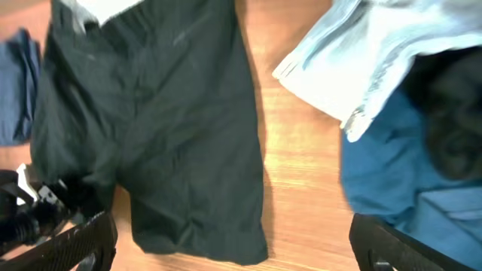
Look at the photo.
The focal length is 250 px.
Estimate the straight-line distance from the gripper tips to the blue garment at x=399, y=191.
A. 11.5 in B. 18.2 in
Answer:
A
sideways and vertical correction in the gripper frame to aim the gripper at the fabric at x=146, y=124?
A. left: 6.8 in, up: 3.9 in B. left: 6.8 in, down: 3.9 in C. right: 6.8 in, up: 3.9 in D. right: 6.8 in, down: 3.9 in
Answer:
B
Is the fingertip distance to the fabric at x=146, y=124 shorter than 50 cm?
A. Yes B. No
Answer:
A
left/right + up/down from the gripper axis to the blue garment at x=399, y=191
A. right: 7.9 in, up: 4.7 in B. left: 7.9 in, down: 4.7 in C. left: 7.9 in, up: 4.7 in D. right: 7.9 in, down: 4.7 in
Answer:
D
